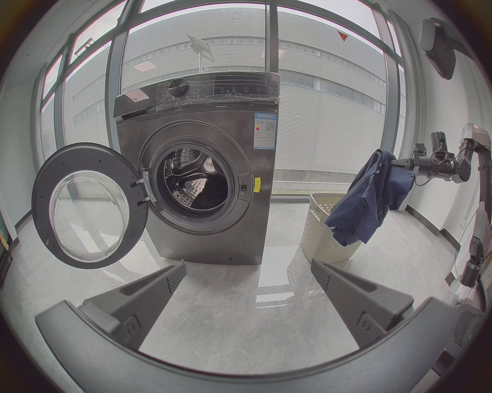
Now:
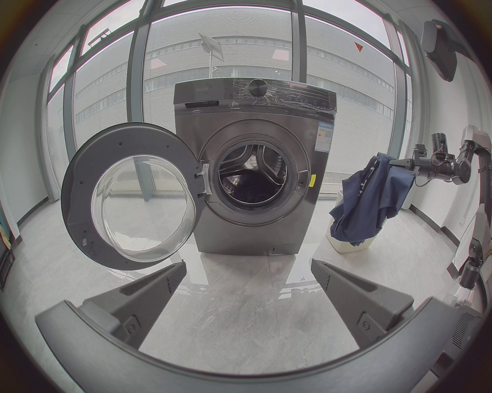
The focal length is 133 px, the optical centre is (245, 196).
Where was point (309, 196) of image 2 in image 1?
[259, 202]
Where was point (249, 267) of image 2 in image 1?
[205, 276]
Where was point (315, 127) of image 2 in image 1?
[250, 121]
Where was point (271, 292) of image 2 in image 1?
[222, 305]
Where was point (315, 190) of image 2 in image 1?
[264, 195]
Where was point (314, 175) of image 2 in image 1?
[257, 178]
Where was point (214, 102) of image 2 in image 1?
[143, 111]
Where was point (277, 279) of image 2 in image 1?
[232, 291]
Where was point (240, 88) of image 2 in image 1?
[163, 92]
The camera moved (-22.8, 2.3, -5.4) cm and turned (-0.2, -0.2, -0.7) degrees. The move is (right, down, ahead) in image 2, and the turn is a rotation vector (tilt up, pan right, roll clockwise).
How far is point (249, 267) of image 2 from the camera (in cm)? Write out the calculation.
Same point in image 1: (205, 276)
Lens distortion: too large to triangulate
Depth ≈ 66.4 cm
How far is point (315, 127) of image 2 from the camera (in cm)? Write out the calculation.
Same point in image 1: (250, 121)
Lens distortion: too large to triangulate
Depth ≈ 40.8 cm
